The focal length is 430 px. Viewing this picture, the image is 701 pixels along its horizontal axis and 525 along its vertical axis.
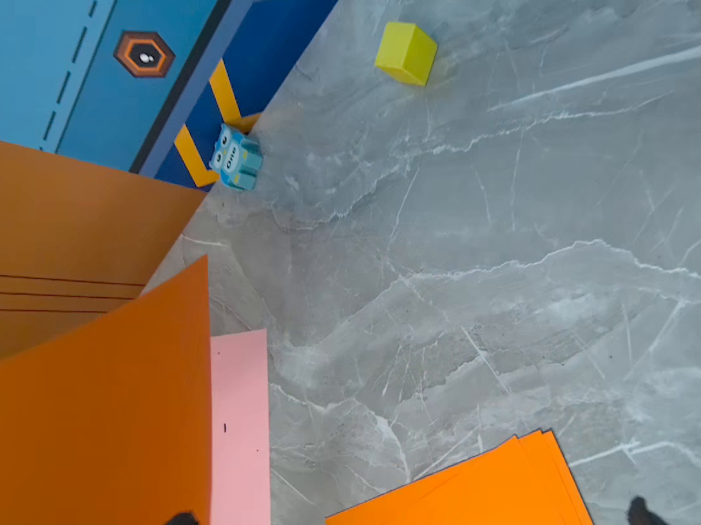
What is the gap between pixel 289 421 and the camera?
0.408 metres

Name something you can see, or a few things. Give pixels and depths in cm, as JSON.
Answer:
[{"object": "single pink sheet", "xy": [241, 432], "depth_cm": 46.1}, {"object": "small yellow cube", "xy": [407, 52], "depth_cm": 31.1}, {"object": "little blue toy", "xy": [235, 158], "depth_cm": 48.5}]

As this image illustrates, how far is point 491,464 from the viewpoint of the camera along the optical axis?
259 mm

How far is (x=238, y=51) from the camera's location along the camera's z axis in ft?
1.492

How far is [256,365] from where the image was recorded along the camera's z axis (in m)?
0.454

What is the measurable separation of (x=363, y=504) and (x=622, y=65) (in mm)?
331

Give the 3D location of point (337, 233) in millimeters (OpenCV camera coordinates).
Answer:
(-8, -23, 387)

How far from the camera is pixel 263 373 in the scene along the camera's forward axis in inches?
17.49

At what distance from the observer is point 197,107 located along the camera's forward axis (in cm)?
49.1

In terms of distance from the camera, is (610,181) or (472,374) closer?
(610,181)

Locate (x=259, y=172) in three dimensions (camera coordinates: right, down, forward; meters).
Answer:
(-0.091, -0.087, 0.485)

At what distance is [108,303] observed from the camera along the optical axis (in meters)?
0.705

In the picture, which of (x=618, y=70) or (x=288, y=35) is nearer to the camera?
(x=618, y=70)

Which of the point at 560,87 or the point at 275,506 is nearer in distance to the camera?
the point at 560,87

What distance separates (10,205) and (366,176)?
1.298 feet

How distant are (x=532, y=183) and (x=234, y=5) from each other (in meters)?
0.315

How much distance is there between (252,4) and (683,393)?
441 millimetres

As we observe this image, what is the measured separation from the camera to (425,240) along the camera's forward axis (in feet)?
1.040
